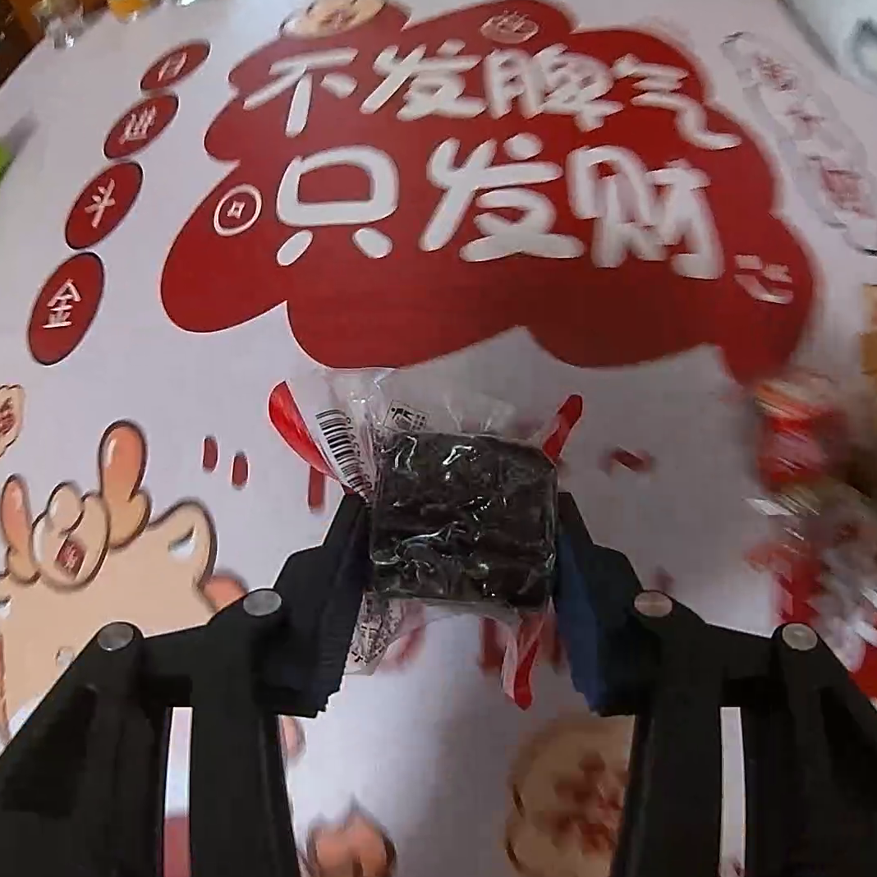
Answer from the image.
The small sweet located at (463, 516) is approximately 4 centimetres in width.
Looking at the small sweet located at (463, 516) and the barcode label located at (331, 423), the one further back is the barcode label.
